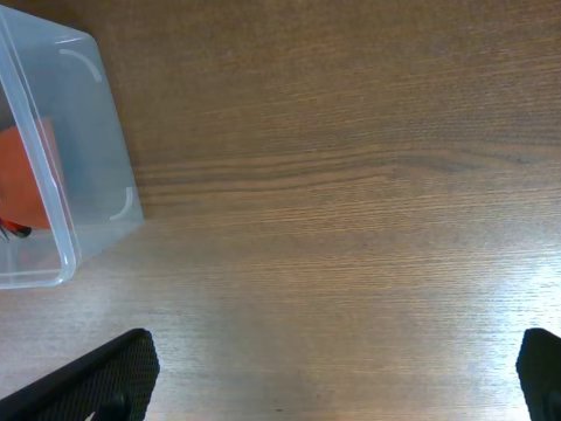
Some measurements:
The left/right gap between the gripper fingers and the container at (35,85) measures 19cm to the left.
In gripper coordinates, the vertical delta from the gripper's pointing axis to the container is 4cm up.
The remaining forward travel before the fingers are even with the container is 17cm.
